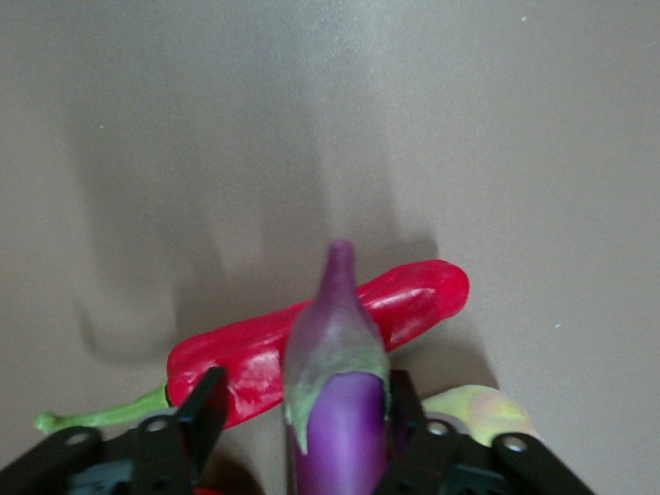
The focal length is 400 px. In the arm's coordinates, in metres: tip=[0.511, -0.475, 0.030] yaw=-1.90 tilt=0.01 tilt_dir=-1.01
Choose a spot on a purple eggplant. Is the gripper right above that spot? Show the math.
Purple eggplant: at (335, 360)
Where the gripper would land: (308, 403)
Offset right in the picture ≈ 0.011 m
Offset up in the picture ≈ 0.031 m
Picture right, in the arm's axes = (cos(yaw), sin(yaw)) = (cos(-1.90), sin(-1.90)) = (-0.323, -0.946)
Picture up, in the arm's axes = (-sin(yaw), cos(yaw)) = (0.946, -0.323)
Move = offset right · picture right + offset up · picture up = 0.011 · (-0.323, -0.946) + 0.031 · (0.946, -0.323) = (0.026, -0.020) m
Goal = tip + move = (0.511, -0.475) + (0.026, -0.020) = (0.537, -0.495) m
Distance to move = √(0.026² + (-0.020)²) = 0.033 m
Lined up (within 0.02 m)? 0.033 ≥ 0.02, so no
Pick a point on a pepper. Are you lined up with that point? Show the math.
Pepper: at (414, 296)
Where the gripper would land: (308, 403)
Offset right in the picture ≈ 0.042 m
Offset up in the picture ≈ 0.045 m
Picture right, in the arm's axes = (cos(yaw), sin(yaw)) = (cos(-1.90), sin(-1.90)) = (-0.323, -0.946)
Picture up, in the arm's axes = (-sin(yaw), cos(yaw)) = (0.946, -0.323)
Move = offset right · picture right + offset up · picture up = 0.042 · (-0.323, -0.946) + 0.045 · (0.946, -0.323) = (0.029, -0.054) m
Goal = tip + move = (0.511, -0.475) + (0.029, -0.054) = (0.540, -0.529) m
Distance to move = √(0.029² + (-0.054)²) = 0.061 m
Lined up (within 0.02 m)? 0.061 ≥ 0.02, so no
